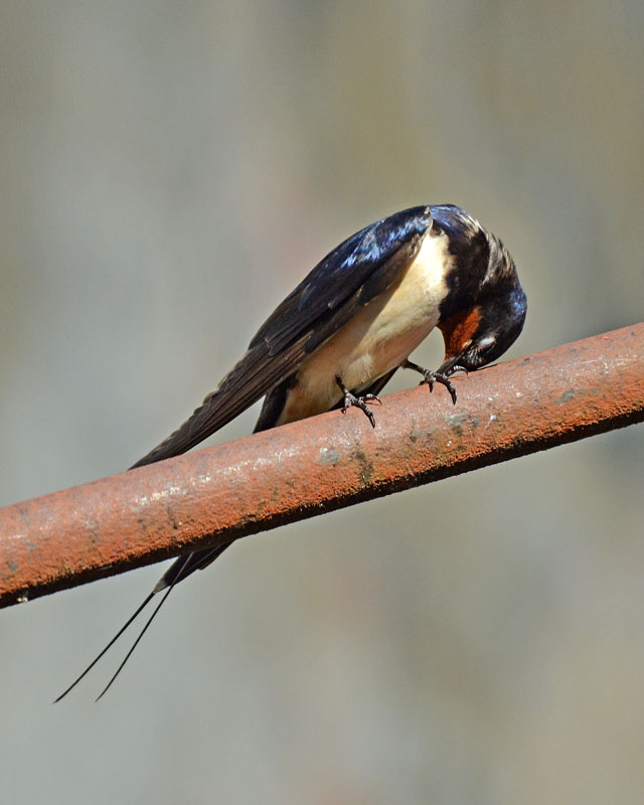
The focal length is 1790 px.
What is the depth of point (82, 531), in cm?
33.7
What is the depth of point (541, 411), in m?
0.346
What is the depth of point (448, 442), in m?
0.347
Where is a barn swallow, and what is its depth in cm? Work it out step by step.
Pixel: (358, 337)
Edges: (56, 699), (487, 232)
Span in pixels = sqrt((487 - 56)^2 + (699 - 232)^2) = 635 px
True span: about 17.0 cm
Depth = focal length * true span / span in pixels = 1790 * 17.0 / 635 = 47.9 cm
